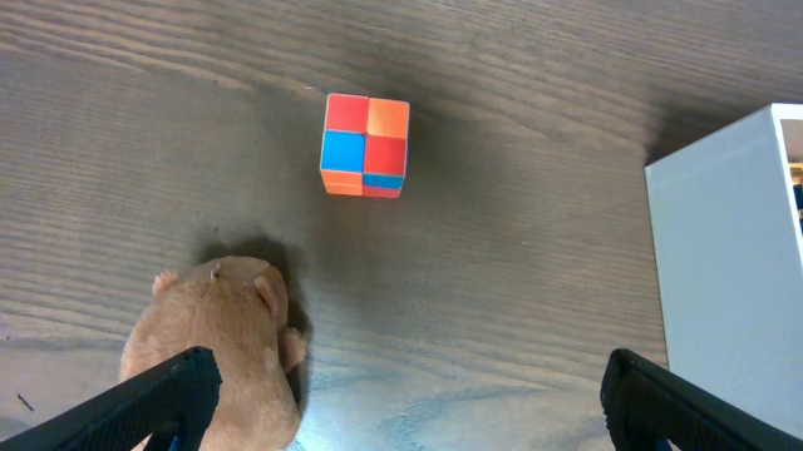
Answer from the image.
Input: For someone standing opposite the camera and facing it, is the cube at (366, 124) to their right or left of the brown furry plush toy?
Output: left
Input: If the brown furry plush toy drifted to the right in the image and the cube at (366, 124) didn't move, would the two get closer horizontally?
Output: yes
